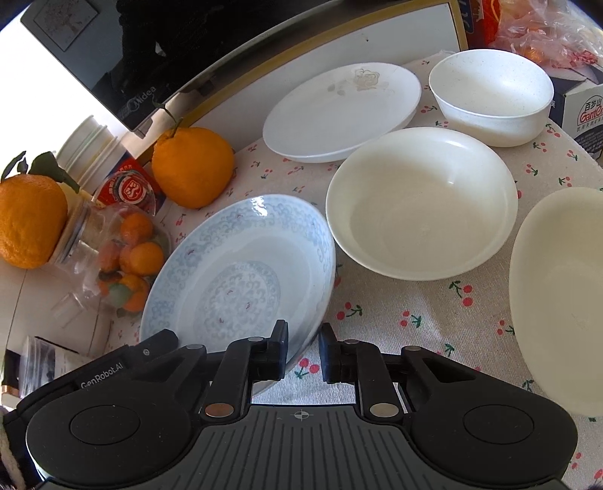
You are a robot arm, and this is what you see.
Determine the distance from the white speckled bowl at (491, 98) to the large cream bowl at (420, 204). [cm] Leave out the unit.
Answer: 15.8
Please give distance of the worktop at (395, 313) from the spot at (506, 177). [cm] Leave out the unit.
Answer: 10.9
Of the worktop at (395, 313) and the large cream bowl at (420, 204), which one is farther from the camera?
Answer: large cream bowl
Estimate how far from the lens the white speckled bowl at (491, 98) is. [cm] Leave out the unit.
Answer: 20.0
